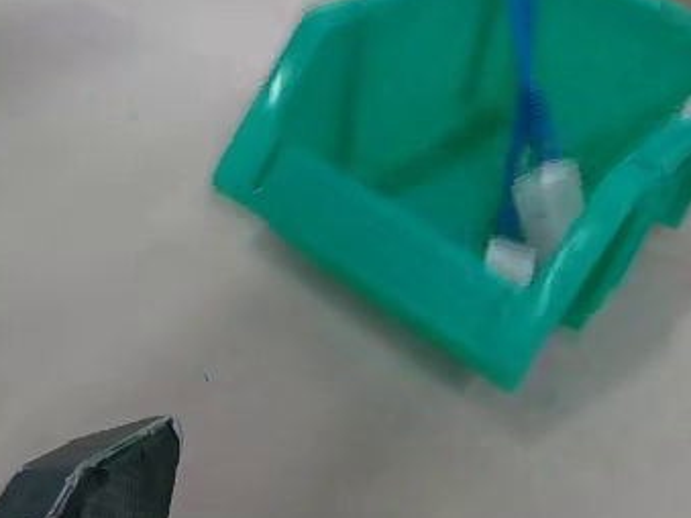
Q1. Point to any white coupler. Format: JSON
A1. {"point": [549, 200]}

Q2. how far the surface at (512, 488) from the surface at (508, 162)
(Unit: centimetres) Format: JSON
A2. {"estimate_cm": 15.3}

